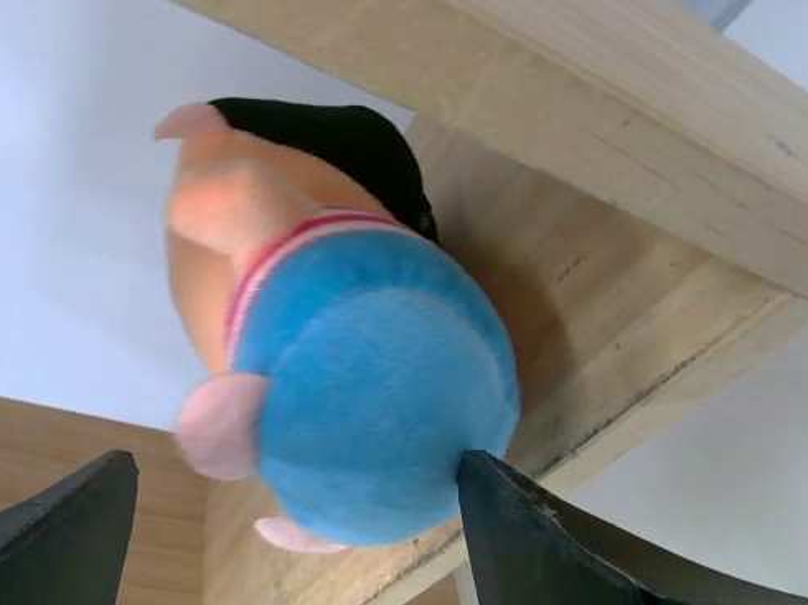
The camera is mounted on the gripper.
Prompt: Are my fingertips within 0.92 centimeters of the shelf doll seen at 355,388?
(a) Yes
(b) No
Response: (b) No

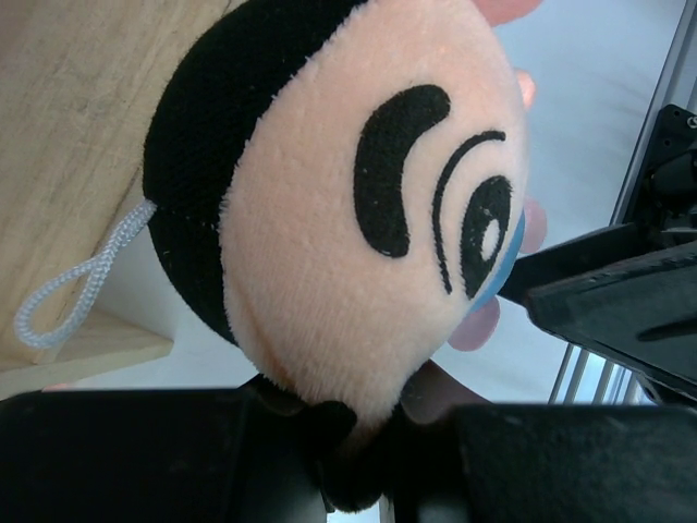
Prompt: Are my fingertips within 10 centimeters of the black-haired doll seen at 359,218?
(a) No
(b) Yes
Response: (b) Yes

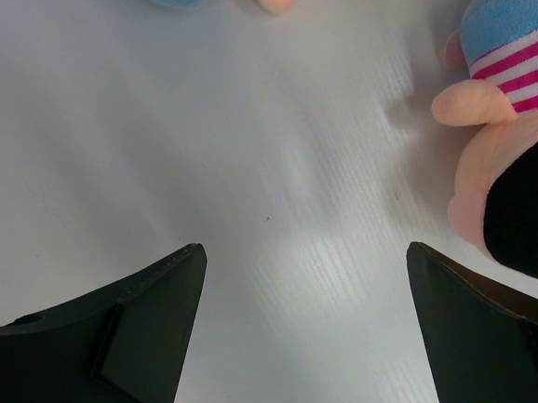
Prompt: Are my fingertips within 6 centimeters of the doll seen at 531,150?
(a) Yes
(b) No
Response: (b) No

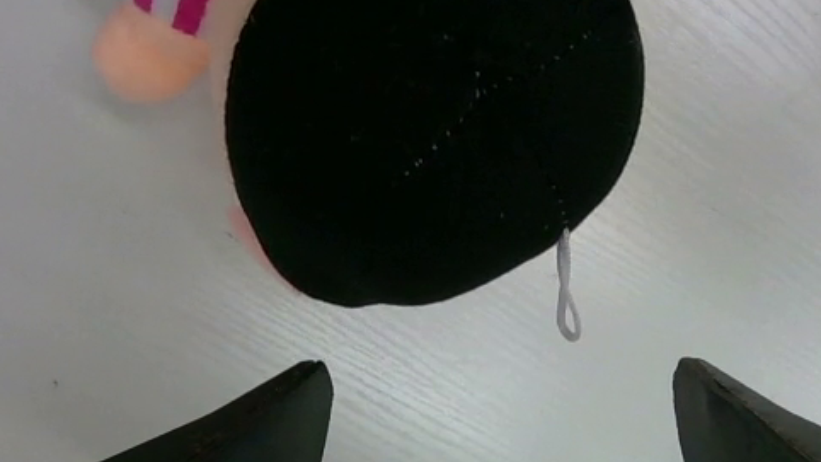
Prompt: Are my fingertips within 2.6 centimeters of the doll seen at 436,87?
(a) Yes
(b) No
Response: (b) No

